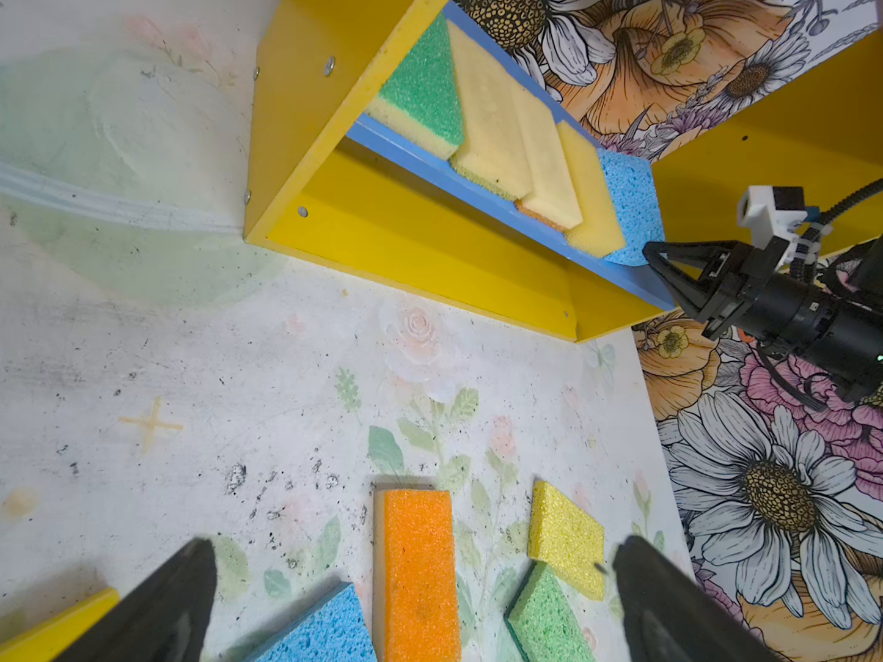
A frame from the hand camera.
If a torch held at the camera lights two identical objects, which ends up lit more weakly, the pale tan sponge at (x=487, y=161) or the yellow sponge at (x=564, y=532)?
The yellow sponge.
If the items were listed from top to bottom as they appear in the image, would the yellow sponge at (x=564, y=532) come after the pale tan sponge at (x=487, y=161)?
Yes.
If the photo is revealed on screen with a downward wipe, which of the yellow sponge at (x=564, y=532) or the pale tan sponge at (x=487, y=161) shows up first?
The pale tan sponge.
